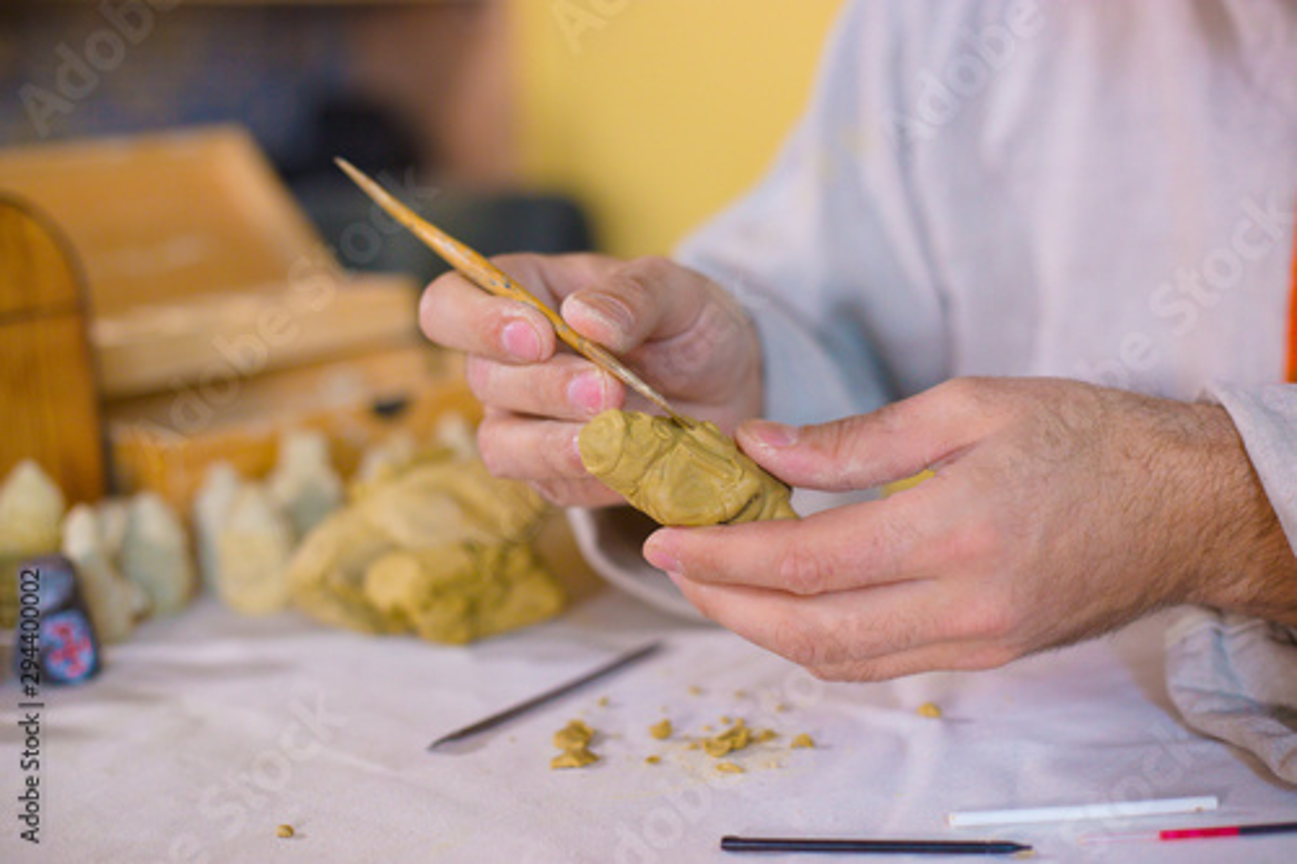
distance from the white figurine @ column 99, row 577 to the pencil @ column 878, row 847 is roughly nineteen inches
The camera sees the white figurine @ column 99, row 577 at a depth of forty inches.
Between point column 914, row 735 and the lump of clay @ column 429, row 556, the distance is twelve inches.
